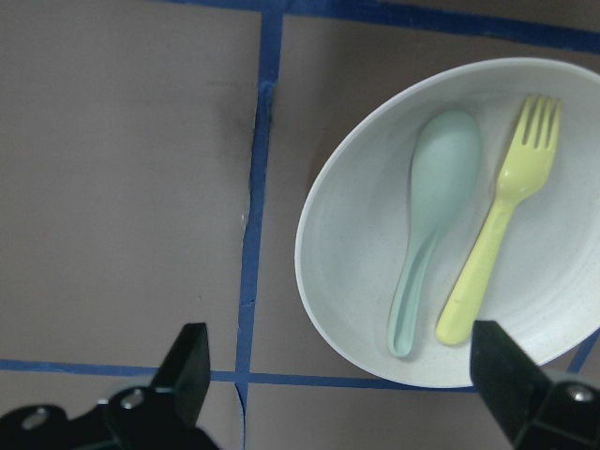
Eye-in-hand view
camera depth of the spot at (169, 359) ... 11.7 cm
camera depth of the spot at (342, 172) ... 22.8 cm
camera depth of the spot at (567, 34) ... 21.2 cm
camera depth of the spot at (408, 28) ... 20.6 cm
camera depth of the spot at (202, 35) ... 20.2 cm
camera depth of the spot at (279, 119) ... 22.2 cm
